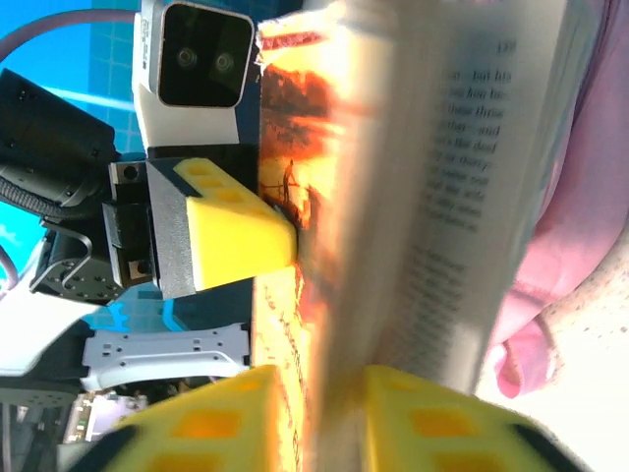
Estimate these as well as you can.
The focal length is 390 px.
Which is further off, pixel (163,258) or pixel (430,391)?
pixel (163,258)

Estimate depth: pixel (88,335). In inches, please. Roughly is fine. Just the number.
18

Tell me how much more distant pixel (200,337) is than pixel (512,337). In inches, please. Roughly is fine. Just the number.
7

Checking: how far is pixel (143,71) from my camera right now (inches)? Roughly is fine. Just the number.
6

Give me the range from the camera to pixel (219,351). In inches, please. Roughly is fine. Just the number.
19

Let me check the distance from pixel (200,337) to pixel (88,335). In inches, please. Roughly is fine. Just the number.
5

